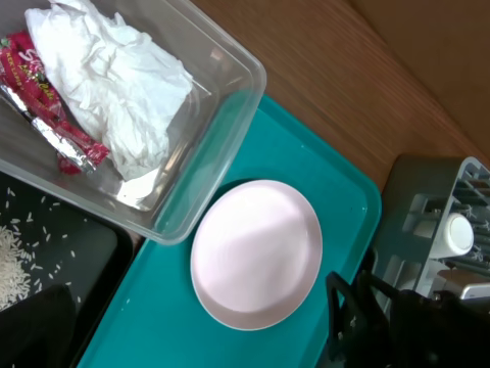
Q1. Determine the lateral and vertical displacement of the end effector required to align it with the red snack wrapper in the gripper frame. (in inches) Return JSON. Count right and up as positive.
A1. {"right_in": -7.2, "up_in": 1.8}

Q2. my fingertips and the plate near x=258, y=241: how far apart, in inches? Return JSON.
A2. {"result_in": 13.2}

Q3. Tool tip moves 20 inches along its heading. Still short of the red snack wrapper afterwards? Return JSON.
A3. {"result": false}

